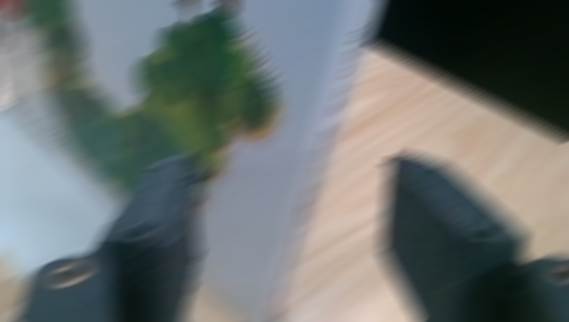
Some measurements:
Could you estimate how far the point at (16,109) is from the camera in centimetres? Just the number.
23.5
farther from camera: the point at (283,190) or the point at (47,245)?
point at (47,245)
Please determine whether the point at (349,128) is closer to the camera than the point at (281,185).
no
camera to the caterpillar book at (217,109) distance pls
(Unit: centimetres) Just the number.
14.5
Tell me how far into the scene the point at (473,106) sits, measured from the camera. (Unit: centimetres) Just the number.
37.4
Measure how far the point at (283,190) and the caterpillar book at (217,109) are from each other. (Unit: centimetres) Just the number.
3.2
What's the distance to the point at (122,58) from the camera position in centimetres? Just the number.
16.3
